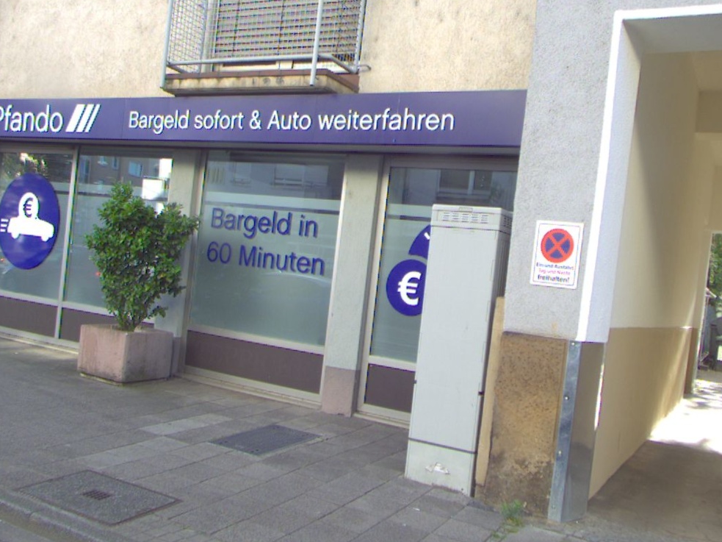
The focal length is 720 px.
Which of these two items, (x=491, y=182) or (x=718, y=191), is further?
(x=718, y=191)

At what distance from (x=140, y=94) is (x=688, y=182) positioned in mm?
6717

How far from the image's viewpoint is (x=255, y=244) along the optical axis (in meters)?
7.86

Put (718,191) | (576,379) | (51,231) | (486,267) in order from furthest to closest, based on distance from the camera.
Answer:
(718,191)
(51,231)
(486,267)
(576,379)

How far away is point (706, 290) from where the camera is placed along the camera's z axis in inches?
541

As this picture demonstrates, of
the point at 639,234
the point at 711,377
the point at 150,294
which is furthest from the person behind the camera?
the point at 711,377

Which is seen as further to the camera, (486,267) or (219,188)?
(219,188)

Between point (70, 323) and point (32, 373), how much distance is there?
57.8 inches

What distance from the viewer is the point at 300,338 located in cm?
729

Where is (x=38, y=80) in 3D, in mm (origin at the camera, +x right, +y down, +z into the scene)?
(-4073, -2308, 9265)

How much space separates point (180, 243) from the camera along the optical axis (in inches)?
290

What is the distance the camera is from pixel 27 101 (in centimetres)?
859

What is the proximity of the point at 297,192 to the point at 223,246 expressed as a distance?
262cm

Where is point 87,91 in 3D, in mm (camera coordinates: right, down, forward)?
(-3299, -2073, 8838)

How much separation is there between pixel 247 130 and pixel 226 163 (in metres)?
1.38

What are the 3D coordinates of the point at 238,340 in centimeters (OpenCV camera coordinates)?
(-129, 71, 763)

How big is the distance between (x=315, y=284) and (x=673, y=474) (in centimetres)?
370

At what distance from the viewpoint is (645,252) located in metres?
6.29

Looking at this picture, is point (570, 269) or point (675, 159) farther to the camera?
point (675, 159)

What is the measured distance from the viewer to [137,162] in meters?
10.5

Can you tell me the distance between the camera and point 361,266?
22.6 ft

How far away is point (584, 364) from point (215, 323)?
15.3 ft

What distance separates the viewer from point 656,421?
28.1ft
